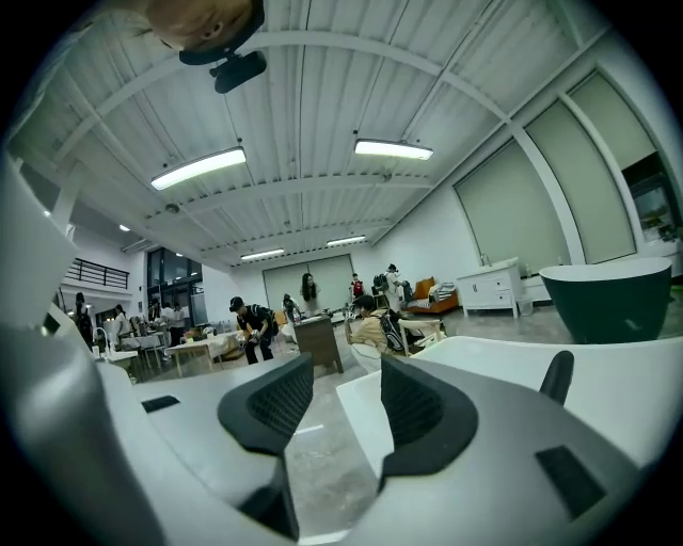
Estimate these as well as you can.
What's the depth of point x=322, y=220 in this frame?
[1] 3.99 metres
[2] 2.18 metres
[1]

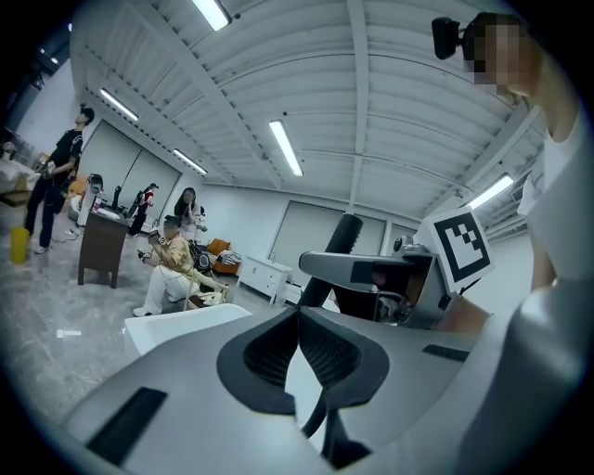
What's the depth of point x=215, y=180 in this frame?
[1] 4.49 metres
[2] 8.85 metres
[1]

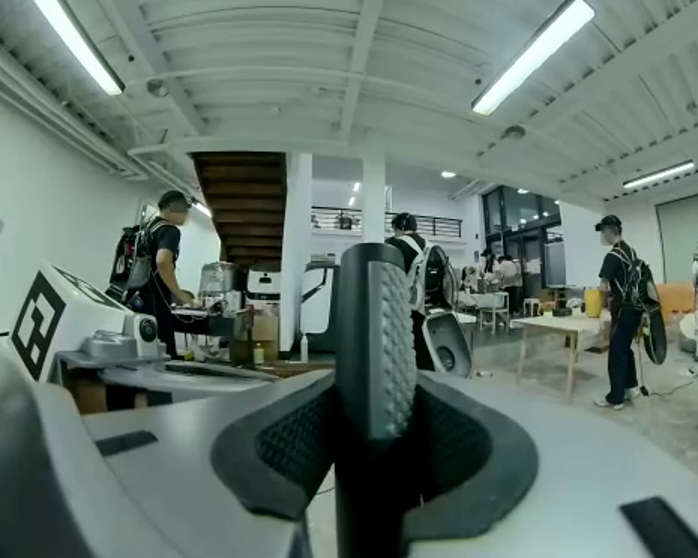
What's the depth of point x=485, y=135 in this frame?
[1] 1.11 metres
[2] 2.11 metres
[2]

